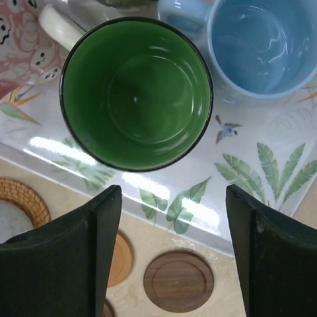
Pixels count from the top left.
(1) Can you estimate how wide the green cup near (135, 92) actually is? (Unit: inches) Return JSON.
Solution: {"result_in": 3.9}
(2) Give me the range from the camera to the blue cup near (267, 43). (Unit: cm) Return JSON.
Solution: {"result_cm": 25.9}
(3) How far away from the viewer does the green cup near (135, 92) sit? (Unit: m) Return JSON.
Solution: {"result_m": 0.266}
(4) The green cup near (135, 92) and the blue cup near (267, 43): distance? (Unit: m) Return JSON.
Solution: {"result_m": 0.142}
